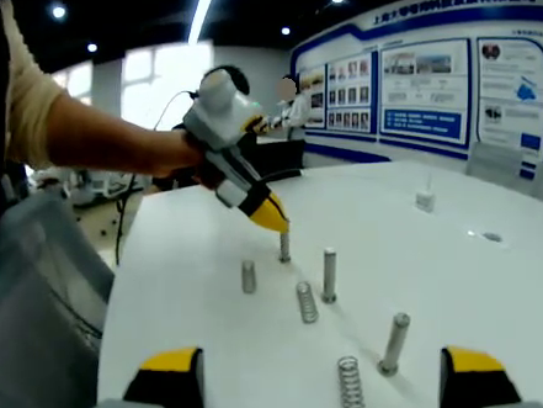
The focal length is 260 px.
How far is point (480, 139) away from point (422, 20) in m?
1.40

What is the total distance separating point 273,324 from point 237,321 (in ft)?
0.12

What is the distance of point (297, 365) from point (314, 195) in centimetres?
47.2

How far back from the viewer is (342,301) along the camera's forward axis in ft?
0.81

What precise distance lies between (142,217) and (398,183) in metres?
0.71

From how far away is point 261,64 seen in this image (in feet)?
14.83

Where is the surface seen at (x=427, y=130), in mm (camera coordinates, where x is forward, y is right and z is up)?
(2135, 1485, 771)

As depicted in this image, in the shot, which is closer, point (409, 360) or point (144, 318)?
point (409, 360)

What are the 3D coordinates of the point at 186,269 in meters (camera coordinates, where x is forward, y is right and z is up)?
(0.333, -0.118, -0.085)

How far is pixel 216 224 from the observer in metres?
0.48

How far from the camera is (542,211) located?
44.5 centimetres

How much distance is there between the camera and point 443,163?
2028mm

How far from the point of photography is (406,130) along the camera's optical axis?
2.39 meters

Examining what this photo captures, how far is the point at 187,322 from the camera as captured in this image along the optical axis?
23.3 cm

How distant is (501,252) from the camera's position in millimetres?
287

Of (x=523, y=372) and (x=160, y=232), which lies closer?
(x=523, y=372)

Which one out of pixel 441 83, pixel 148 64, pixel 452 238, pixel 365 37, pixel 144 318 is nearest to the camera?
pixel 144 318

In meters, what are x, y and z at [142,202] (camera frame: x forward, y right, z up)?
(0.685, -0.377, 0.011)

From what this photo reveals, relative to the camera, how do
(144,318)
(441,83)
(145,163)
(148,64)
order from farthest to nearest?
(148,64), (441,83), (145,163), (144,318)

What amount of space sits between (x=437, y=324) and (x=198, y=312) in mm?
241

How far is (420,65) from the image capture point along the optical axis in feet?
6.62

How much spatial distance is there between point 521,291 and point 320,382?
0.909 ft

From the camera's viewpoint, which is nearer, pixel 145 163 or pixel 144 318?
pixel 144 318
